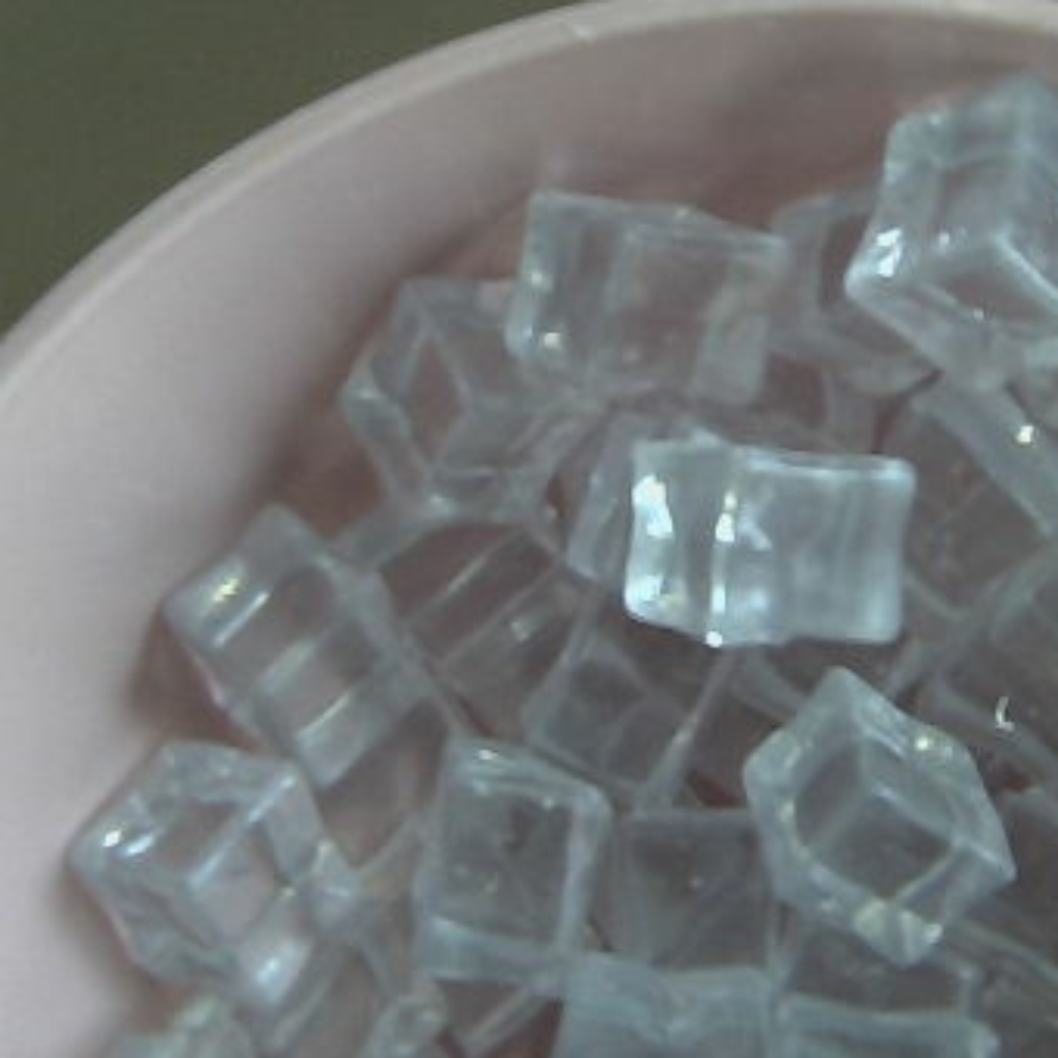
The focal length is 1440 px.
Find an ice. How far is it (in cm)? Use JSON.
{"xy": [760, 546], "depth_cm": 16.1}
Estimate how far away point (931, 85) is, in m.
0.145
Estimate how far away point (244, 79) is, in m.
0.231
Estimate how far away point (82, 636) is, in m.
0.156
